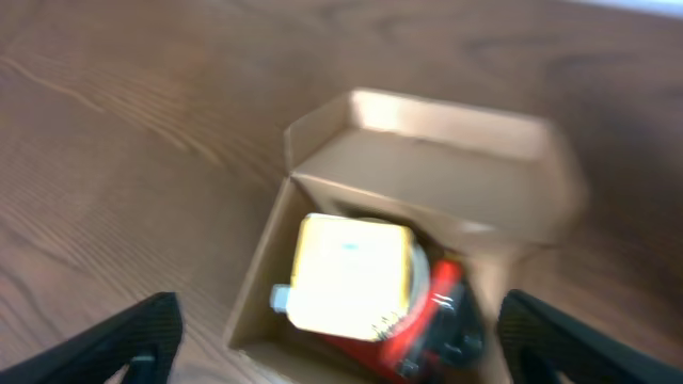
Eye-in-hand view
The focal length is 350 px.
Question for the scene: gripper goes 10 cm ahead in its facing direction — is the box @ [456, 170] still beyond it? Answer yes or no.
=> Yes.
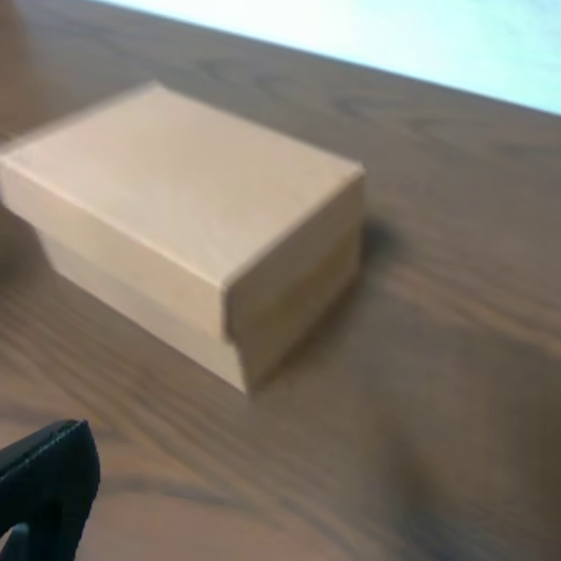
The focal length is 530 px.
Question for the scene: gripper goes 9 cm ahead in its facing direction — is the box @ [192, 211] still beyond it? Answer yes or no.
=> Yes.
